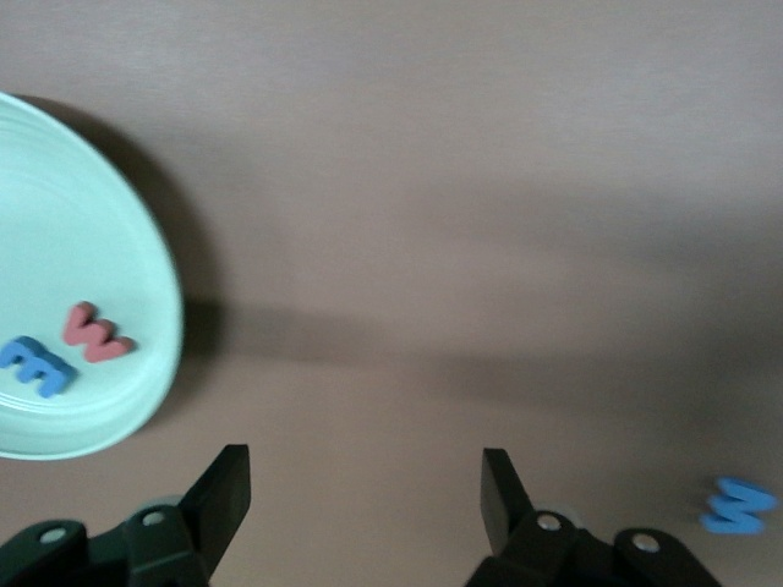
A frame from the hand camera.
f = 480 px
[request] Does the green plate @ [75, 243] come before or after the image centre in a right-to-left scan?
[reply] After
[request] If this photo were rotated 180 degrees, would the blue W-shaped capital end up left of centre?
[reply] Yes
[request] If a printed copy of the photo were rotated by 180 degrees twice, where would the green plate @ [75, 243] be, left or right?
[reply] Left
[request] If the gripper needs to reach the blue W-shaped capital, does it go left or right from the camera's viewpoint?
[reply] Right
